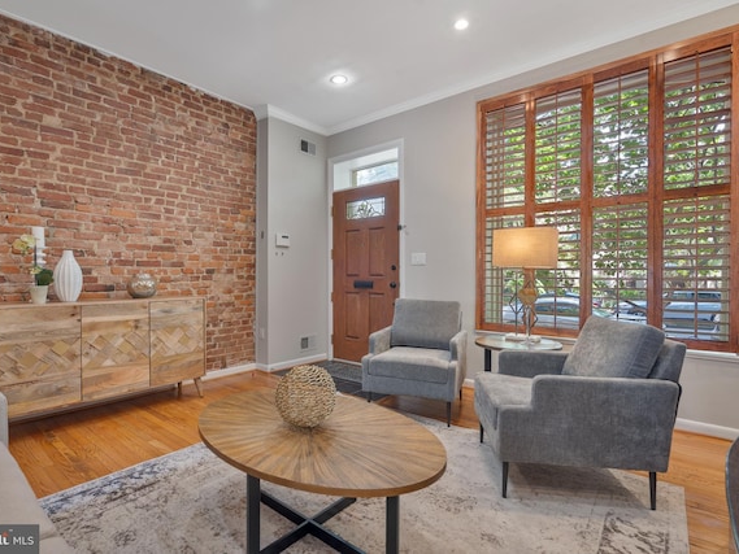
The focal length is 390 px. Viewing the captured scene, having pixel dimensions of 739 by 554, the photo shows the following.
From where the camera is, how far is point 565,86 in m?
3.18

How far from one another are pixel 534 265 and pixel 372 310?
2127 mm

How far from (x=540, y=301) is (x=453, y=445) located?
1.52 meters

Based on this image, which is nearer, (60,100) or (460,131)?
(60,100)

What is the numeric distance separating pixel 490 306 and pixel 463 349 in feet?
2.42

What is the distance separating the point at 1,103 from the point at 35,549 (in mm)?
3121

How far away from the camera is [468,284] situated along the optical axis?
371cm

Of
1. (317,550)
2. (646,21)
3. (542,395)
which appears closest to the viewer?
(317,550)

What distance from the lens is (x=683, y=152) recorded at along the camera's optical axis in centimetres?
270

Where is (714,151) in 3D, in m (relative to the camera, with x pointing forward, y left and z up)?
(2.61, -2.28, 0.83)

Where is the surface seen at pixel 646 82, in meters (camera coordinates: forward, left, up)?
(2.85, -2.01, 1.41)

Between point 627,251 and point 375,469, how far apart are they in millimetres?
2656

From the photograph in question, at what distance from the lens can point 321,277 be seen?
4833mm

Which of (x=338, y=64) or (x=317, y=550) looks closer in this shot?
(x=317, y=550)

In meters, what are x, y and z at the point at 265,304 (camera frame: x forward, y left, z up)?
(4.24, 1.13, -0.30)

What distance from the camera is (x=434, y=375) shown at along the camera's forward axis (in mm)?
2758

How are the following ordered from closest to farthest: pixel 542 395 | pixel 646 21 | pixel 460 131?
pixel 542 395 < pixel 646 21 < pixel 460 131

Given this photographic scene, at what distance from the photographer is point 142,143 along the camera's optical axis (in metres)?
3.43

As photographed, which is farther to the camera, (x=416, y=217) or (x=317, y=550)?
(x=416, y=217)

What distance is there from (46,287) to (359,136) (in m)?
3.31

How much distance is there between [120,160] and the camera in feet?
10.8

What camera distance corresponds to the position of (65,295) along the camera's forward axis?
2.72 m

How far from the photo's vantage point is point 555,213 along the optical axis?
326 cm
